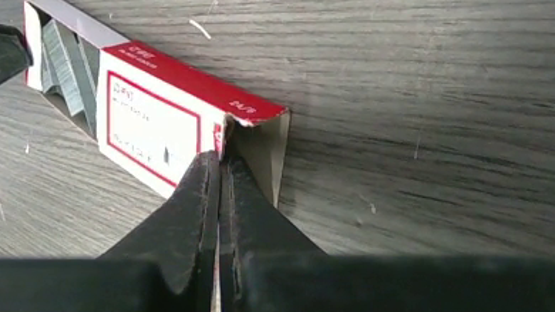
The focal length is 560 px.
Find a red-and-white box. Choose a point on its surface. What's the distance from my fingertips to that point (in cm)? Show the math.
Where the fingertips would meet: pixel (220, 167), depth: about 14.9 cm
Red-and-white box: pixel (165, 111), depth: about 15.9 cm
Forward = object depth - fingertip depth = 15.9 - 14.9 = 1.0 cm
Right of the fingertips: about -1.6 cm
Down from the fingertips: about -1.5 cm
Straight-line distance = sqrt(forward^2 + right^2 + down^2) = sqrt(1.0^2 + (-1.6)^2 + (-1.5)^2) = 2.4 cm
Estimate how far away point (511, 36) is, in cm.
10.2
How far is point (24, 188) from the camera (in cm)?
29.0
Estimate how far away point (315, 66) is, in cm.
13.6
